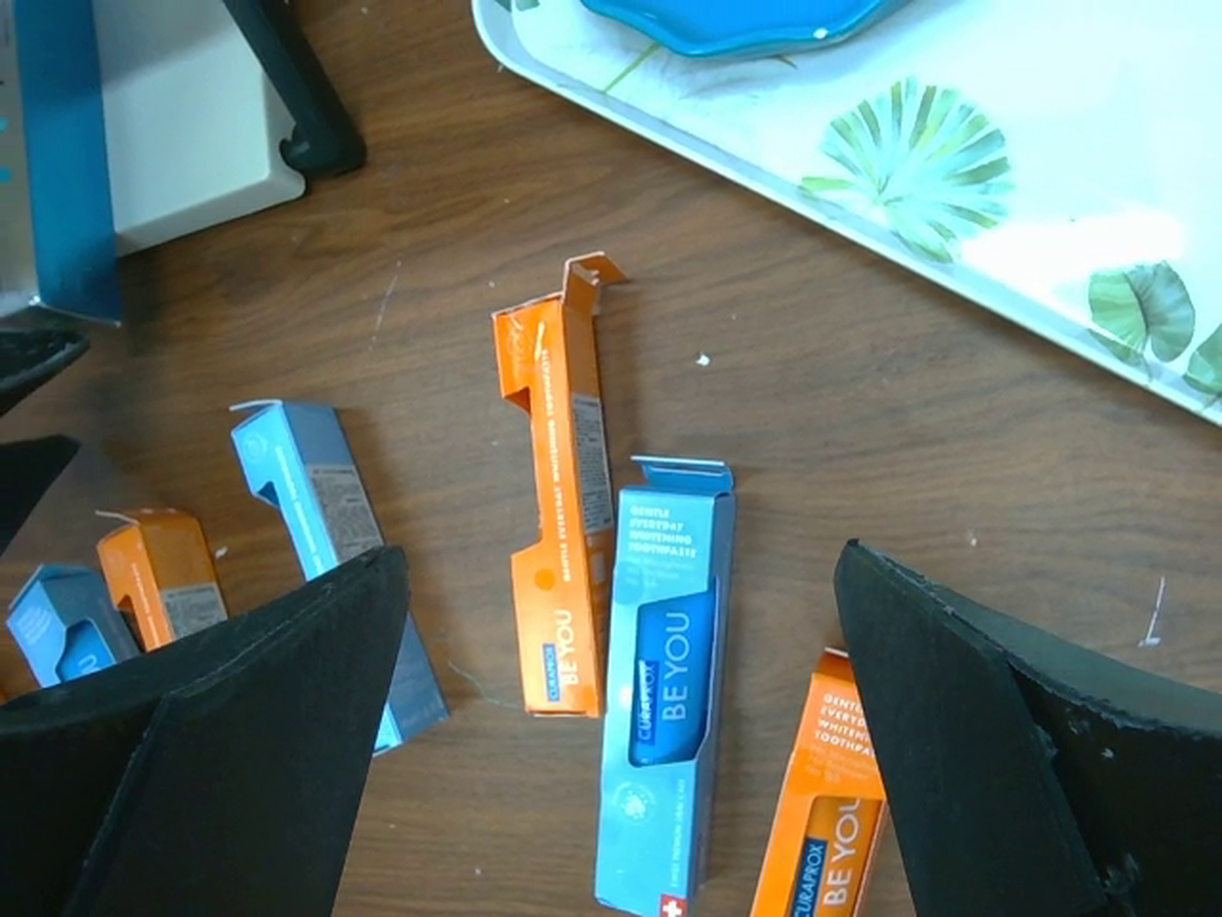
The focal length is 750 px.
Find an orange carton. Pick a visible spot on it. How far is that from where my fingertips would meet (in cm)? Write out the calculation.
Where the fingertips would meet: pixel (619, 561), depth ≈ 14.9 cm
Orange carton: pixel (545, 335), depth ≈ 28.4 cm
Forward = object depth − fingertip depth = 28.4 − 14.9 = 13.5 cm
Right of the fingertips ≈ -2.9 cm
Down from the fingertips ≈ -6.9 cm
Total distance = √(forward² + right² + down²) = √(13.5² + (-2.9)² + (-6.9)²) = 15.4 cm
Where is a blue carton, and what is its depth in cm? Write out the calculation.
Position in the image: (676, 520)
Opposite edges: (607, 683), (718, 691)
Size in the image = √((718 − 607)² + (691 − 683)²) = 111 px
Physical size ≈ 4.2 cm
Distance = focal length × physical size ÷ size in the image = 750 × 4.2 ÷ 111 = 28.4 cm
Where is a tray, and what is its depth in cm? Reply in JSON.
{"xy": [1016, 148], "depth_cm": 25.7}
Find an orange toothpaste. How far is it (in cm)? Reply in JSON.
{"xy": [159, 572], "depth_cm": 36.4}
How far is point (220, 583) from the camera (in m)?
0.394
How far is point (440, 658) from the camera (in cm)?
34.7
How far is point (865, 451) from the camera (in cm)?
28.1
